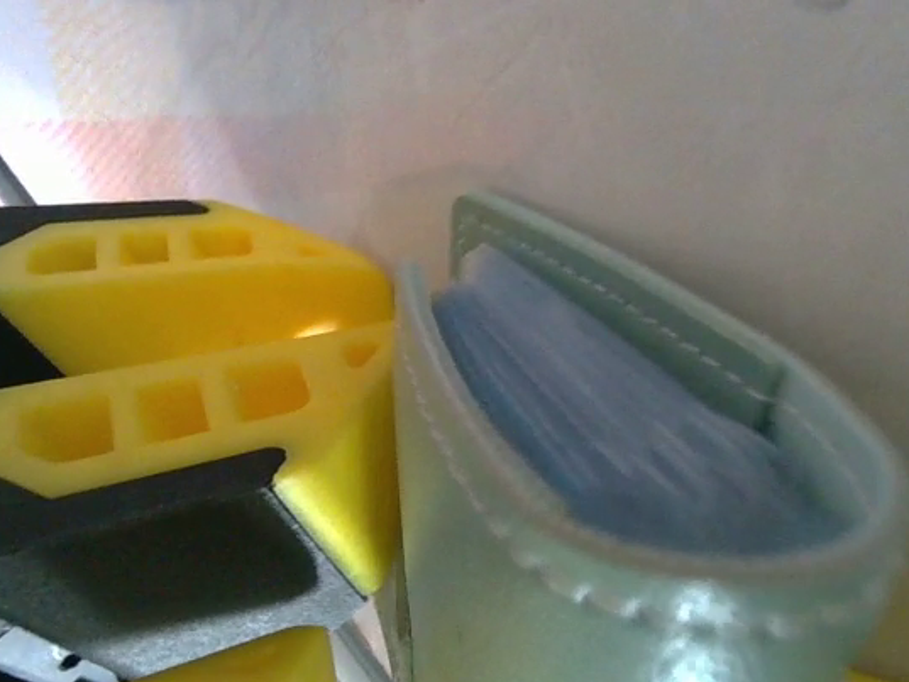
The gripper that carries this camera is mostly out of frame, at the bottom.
### left/right distance from the fingertips to the card holder at pixel (596, 672)
(Unit: cm)
0.9 cm to the right

